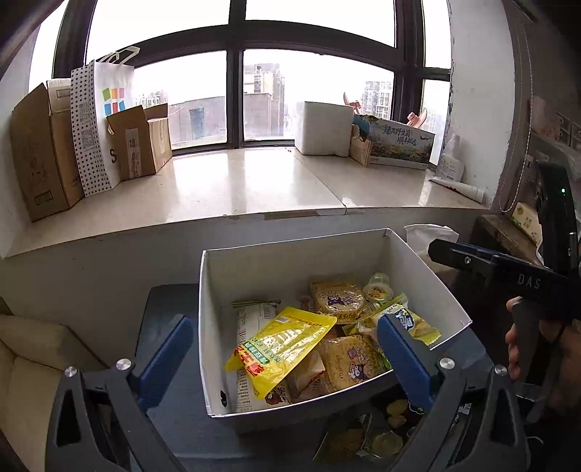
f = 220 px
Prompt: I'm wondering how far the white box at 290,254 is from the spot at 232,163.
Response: 40.1 cm

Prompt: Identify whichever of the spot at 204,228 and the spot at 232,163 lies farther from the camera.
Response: the spot at 232,163

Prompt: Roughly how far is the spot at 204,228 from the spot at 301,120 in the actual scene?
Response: 50.9 cm

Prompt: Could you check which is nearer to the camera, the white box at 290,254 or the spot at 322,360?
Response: the spot at 322,360

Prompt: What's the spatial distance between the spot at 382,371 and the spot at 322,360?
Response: 8.5 cm

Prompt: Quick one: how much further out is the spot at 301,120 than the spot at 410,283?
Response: 32.4 cm

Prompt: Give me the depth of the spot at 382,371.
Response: 23.6 cm

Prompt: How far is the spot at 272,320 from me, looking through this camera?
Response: 26.9 cm

